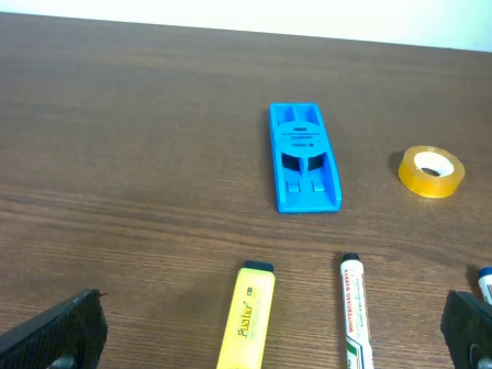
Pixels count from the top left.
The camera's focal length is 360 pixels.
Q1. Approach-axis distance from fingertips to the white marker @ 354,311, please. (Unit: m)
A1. 0.103 meters

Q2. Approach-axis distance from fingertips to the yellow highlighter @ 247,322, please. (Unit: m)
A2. 0.093 meters

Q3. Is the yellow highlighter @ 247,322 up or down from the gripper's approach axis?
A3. Down

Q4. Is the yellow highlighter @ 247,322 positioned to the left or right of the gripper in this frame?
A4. Left

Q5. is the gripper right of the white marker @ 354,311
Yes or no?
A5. No

